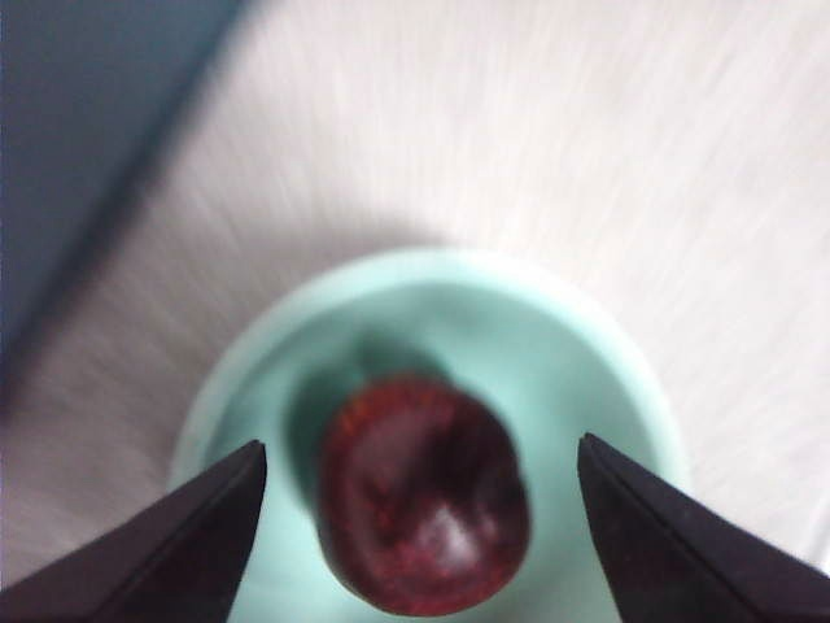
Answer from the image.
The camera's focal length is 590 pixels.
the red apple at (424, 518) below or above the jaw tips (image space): below
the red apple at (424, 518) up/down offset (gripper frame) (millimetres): 25 down
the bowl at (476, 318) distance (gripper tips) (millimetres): 58
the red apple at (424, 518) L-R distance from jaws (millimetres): 1 left
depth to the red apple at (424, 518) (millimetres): 141
